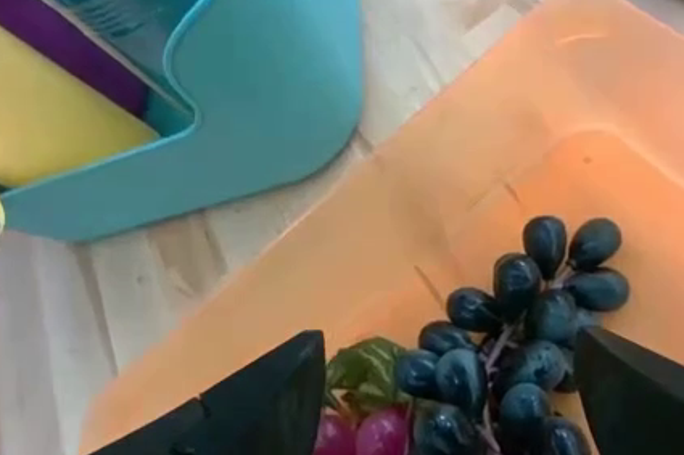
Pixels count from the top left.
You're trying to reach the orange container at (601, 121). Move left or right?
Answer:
Going by the photo, right.
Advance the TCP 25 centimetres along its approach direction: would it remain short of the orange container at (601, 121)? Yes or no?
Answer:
No.
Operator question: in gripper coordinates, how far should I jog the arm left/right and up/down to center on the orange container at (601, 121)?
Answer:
Move the gripper 7.5 centimetres right and 3.5 centimetres up.
